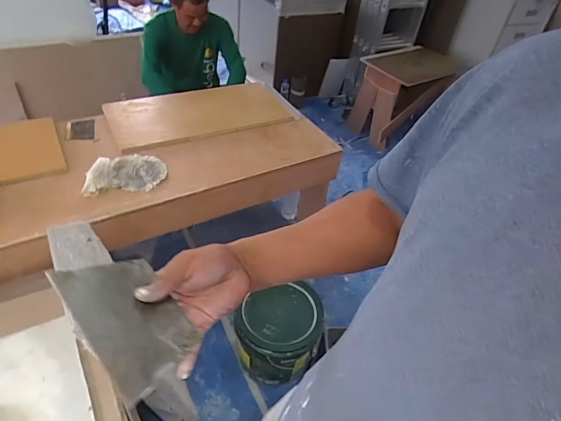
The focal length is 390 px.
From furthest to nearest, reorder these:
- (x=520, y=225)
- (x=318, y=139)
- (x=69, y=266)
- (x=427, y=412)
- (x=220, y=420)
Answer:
(x=318, y=139) → (x=220, y=420) → (x=69, y=266) → (x=427, y=412) → (x=520, y=225)

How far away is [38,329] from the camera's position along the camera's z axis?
95.4 cm

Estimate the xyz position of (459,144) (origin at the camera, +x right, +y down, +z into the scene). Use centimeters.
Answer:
(13.2, -4.9, 29.1)

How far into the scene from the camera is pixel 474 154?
274mm

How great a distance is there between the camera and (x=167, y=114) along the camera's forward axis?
61.07 inches

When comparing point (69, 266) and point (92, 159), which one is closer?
point (69, 266)

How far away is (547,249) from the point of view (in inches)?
8.39

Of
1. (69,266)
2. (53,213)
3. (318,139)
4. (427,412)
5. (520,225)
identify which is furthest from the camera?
(318,139)

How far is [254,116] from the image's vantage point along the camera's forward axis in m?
1.64

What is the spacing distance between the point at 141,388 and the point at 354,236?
27.6cm

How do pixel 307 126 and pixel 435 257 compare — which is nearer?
pixel 435 257

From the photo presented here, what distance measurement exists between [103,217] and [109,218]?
0.02 metres

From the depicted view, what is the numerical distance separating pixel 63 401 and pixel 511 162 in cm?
99.9

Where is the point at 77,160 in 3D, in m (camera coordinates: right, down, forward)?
(-0.722, -0.177, 1.383)

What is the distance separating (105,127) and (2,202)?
0.47 m

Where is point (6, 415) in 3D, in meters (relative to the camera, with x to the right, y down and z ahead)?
(-0.573, 0.428, 0.812)

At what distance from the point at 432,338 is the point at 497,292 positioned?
59 millimetres

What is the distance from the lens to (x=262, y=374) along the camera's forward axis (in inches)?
54.88

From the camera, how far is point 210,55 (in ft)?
7.24

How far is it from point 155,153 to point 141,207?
0.818ft

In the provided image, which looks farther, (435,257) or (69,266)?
(69,266)

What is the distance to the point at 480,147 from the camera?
271mm

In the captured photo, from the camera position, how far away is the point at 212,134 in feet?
5.09
